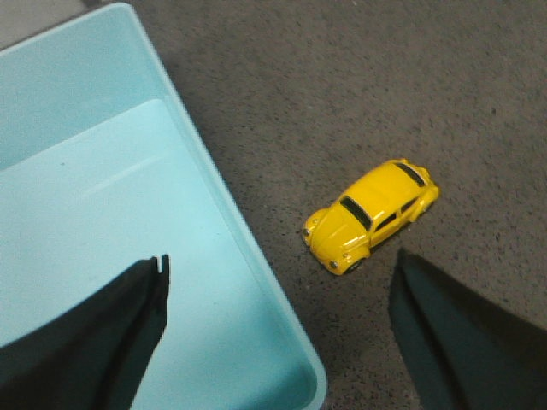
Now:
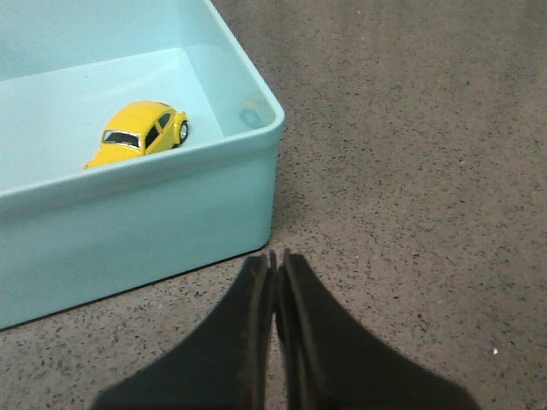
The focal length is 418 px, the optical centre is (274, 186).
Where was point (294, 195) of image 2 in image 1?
[327, 317]
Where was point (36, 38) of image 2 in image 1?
out of view
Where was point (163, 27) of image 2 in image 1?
[133, 86]
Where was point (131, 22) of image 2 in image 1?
[95, 92]
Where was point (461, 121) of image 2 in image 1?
[492, 175]
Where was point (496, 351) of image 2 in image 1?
out of view
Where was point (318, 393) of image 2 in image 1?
on the gripper
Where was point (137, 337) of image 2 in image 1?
out of view
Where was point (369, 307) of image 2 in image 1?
out of view
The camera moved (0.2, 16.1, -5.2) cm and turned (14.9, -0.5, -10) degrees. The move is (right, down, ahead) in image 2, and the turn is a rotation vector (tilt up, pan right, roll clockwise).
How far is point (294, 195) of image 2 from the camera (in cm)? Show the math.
In image 1: (327, 317)
Lens distortion: small
With the camera's turn undone = (327, 317) rotated by (-14.9, 0.5, 10) degrees = (301, 459)
Parallax in y = 459 - 195 = 264 px
Pixels from centre = 459 - 186 = 273 px
Depth = (focal length · move down - pixels from centre · move ahead) / parallax = (418 · 16.1 - 273 · (-5.2)) / 264 = (6729.8 - (-1419.6)) / 264 = 8149.4 / 264 = 30.9 cm
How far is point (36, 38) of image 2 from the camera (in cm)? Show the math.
In image 1: out of view, so can't triangulate
Estimated depth ≈ 42.3 cm
